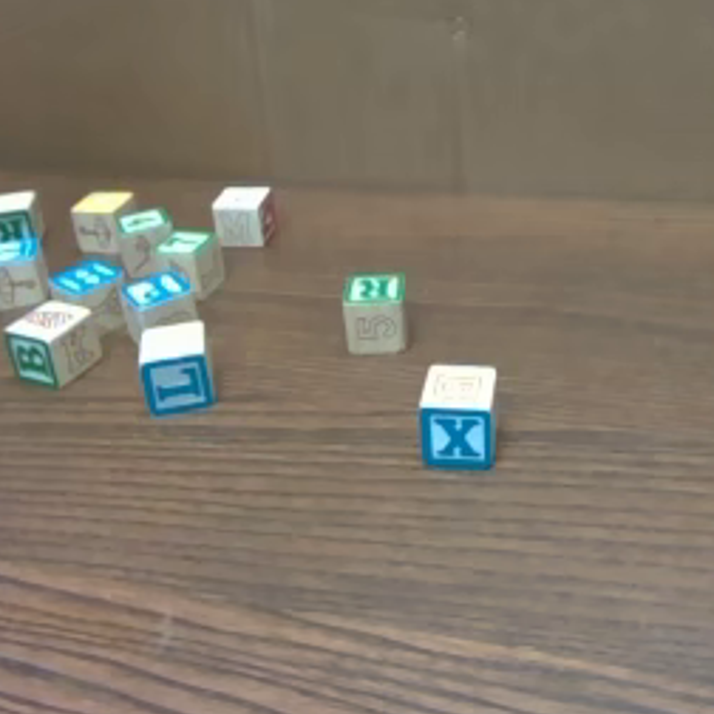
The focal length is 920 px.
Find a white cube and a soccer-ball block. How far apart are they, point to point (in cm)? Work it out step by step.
White cube: at (55, 341), depth: about 44.5 cm
Soccer-ball block: at (375, 290), depth: about 46.8 cm
Difference in the image plane: about 15.5 cm
Depth difference = 46.8 - 44.5 = 2.3 cm
Total distance = sqrt(difference in the image plane^2 + depth difference^2) = sqrt(15.5^2 + 2.3^2) = 15.7 cm
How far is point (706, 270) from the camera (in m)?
0.534
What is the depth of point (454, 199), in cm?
64.1
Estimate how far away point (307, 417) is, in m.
0.424
